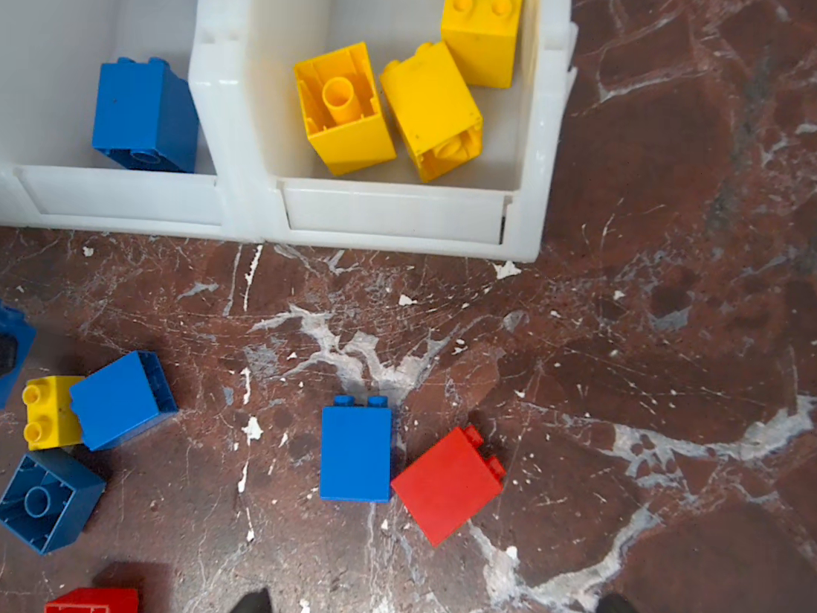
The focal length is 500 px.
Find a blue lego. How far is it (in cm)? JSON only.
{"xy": [124, 402], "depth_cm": 23.8}
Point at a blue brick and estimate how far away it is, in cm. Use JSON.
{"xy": [357, 429], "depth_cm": 22.4}
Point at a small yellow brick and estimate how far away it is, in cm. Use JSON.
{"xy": [54, 429], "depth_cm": 23.7}
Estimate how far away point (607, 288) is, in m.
0.232
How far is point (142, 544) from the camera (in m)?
0.247
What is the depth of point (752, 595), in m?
0.213
